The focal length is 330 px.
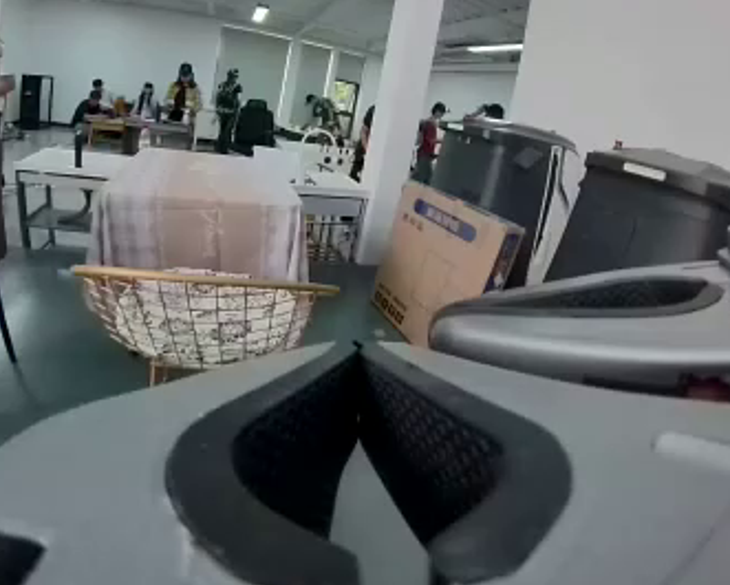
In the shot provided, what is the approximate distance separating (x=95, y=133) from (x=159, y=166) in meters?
4.111

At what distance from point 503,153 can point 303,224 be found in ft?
3.017

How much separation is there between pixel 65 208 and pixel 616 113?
10.741 ft

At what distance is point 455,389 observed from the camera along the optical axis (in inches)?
3.22

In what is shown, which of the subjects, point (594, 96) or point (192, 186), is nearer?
point (192, 186)

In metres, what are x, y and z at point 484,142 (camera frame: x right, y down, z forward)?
(0.543, -0.640, 1.324)

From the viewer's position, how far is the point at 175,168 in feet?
3.435

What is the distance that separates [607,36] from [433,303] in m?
1.760

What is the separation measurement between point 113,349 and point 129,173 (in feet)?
2.247

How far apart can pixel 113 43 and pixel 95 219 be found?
5.471m

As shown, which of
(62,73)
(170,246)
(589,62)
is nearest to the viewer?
(170,246)

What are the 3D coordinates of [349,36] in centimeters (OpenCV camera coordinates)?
(-23.7, -394.2, 414.0)

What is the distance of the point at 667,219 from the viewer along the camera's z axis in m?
0.759

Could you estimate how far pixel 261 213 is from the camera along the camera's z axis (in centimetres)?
97.1

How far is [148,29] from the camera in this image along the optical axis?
3.537 meters

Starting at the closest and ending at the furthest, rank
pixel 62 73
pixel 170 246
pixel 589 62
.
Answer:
pixel 170 246 < pixel 589 62 < pixel 62 73

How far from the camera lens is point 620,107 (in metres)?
1.324

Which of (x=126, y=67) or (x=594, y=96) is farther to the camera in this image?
(x=126, y=67)

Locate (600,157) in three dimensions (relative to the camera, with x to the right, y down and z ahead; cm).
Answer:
(77.8, -38.4, 89.0)

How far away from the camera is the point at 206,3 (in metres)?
3.541

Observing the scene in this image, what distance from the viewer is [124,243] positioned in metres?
0.866

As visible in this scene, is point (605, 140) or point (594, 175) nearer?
point (594, 175)

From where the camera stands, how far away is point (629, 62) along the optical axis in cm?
119.1
